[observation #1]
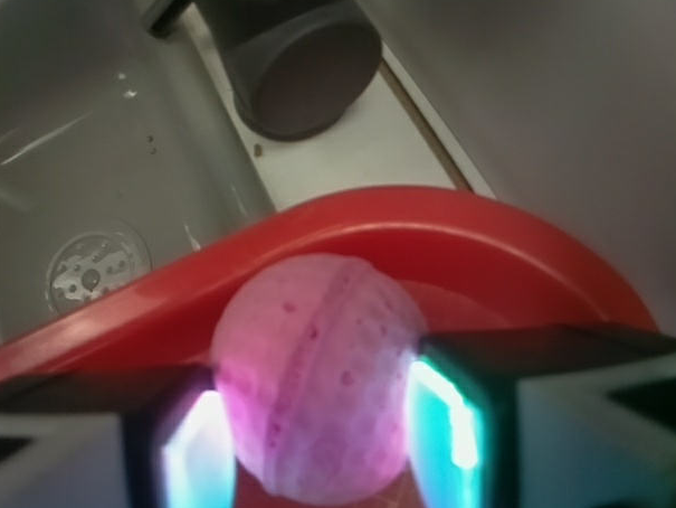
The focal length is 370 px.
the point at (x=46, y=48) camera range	146 millimetres
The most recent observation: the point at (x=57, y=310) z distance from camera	145 millimetres
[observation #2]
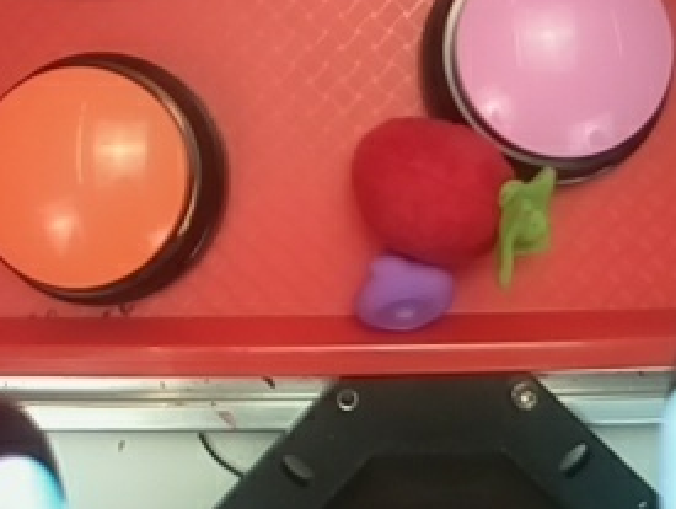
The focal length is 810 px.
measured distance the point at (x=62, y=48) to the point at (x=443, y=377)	178 millimetres
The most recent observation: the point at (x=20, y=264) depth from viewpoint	267 millimetres
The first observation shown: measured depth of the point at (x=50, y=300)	146 millimetres
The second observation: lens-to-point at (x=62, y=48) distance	288 millimetres
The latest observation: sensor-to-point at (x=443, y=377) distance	281 millimetres
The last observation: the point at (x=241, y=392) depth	294 millimetres
